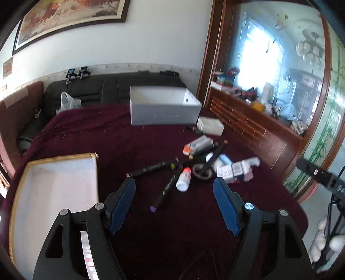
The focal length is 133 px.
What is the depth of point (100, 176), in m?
0.28
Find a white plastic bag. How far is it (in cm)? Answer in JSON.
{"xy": [68, 102], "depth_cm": 90.5}
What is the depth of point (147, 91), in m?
0.58
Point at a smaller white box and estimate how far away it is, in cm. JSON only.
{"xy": [212, 126], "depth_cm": 50.8}
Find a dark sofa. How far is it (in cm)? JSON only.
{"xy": [112, 88], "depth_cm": 123.3}
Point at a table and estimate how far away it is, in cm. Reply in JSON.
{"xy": [134, 138], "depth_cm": 43.0}
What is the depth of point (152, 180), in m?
0.30
